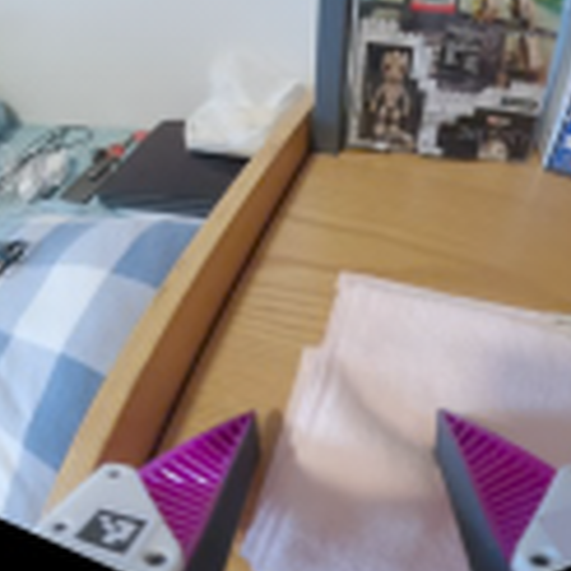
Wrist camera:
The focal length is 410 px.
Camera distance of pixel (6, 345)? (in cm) It's about 28.7 centimeters away.
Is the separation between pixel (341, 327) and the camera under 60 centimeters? yes
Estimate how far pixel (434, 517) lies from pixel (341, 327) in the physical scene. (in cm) It comes to 12.6 centimeters.
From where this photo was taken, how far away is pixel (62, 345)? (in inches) 10.7 inches from the camera.
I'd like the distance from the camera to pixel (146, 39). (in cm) It's about 56.5 centimeters away.
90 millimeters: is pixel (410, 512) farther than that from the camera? yes
